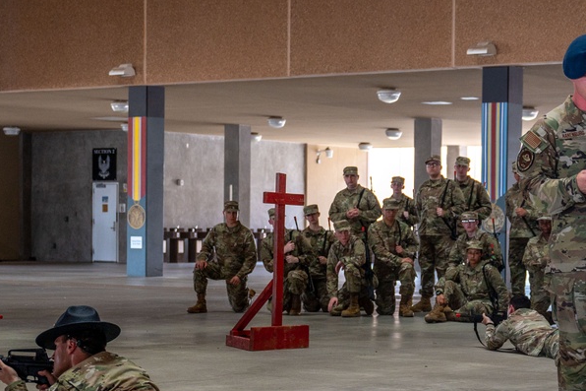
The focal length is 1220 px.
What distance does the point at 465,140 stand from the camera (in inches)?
1460

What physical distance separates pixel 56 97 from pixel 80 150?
9.59 metres

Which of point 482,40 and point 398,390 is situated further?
point 482,40

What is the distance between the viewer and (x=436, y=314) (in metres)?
15.5

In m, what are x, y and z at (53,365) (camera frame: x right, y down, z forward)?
(-1.24, 0.88, 6.25)

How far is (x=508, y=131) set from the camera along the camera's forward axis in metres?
19.2

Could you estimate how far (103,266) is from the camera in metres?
31.4

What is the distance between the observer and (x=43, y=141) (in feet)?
117

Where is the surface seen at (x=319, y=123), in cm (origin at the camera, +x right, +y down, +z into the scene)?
(68, -187, 3195)

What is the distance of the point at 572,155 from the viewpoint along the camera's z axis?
628cm

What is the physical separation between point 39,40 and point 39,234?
12.8m

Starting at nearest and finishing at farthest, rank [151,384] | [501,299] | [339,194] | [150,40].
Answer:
[151,384] → [501,299] → [339,194] → [150,40]

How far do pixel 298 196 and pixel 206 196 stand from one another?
2389 centimetres

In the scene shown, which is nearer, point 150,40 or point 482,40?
point 482,40

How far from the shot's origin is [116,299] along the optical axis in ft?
60.2

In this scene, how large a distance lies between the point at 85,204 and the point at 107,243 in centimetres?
141

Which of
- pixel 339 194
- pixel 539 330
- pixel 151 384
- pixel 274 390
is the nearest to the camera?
pixel 151 384

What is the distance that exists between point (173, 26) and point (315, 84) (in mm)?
2814

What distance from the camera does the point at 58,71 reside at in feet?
77.6

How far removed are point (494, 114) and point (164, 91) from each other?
7.47 m

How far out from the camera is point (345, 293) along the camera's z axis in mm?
16573

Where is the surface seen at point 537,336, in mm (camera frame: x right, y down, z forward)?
(2304, 1328, 11602)

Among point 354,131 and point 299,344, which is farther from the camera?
point 354,131
